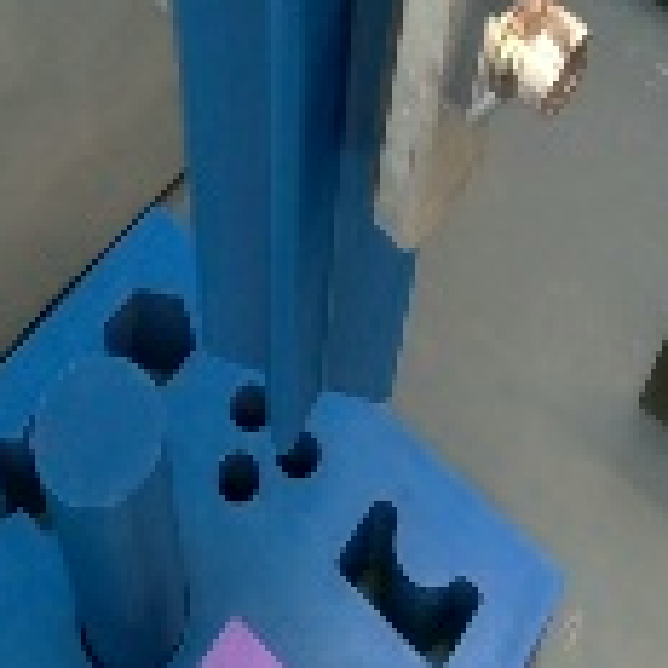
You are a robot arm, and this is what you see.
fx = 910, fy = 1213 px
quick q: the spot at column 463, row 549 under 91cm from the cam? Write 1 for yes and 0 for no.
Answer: 1
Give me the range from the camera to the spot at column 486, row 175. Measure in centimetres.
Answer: That's 53.3cm.
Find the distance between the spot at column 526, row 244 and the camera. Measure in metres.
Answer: The depth is 0.511m.
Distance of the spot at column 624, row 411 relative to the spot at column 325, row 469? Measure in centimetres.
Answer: I get 17.1cm.
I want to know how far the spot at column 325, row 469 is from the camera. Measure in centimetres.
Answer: About 38.2cm.
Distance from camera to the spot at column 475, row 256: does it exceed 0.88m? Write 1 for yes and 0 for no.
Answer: 0
